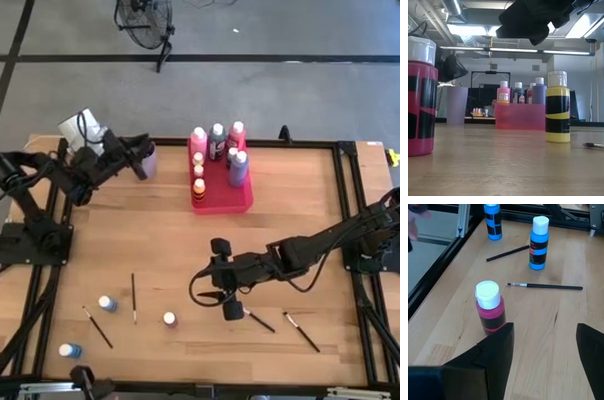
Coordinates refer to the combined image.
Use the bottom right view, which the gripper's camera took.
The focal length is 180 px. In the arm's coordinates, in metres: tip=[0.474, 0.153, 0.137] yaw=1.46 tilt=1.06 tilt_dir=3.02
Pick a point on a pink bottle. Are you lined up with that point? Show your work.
Pink bottle: at (489, 307)
Where the gripper would land if lowered vertically: (536, 390)
Gap right in the image ≈ -0.057 m
Gap up in the image ≈ 0.067 m
Image right, in the arm's axes = (cos(yaw), sin(yaw)) = (cos(1.46), sin(1.46)) = (0.111, 0.994)
Image up, in the arm's axes = (-sin(yaw), cos(yaw)) = (-0.994, 0.111)
Move = gap right × image right + gap up × image up = -0.057 × (0.111, 0.994) + 0.067 × (-0.994, 0.111) = (-0.073, -0.049) m
Target = tip + move = (0.474, 0.153) + (-0.073, -0.049) = (0.401, 0.104) m
Distance to move = √((-0.073)² + (-0.049)²) = 0.088 m
Lined up (within 0.02 m)? 0.088 ≥ 0.02, so no
